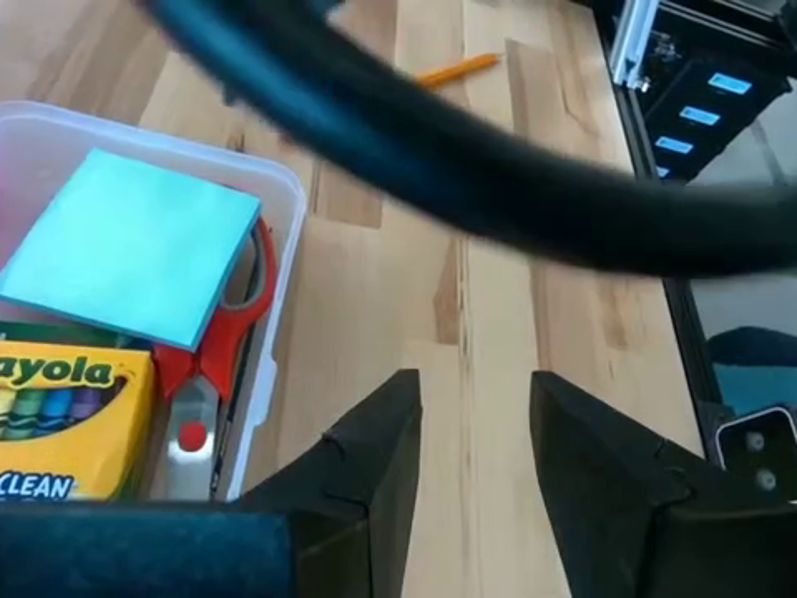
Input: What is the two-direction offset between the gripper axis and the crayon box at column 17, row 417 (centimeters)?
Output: Left: 14.0 cm and down: 3.4 cm.
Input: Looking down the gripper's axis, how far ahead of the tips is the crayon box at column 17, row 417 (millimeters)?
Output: Approximately 46 mm.
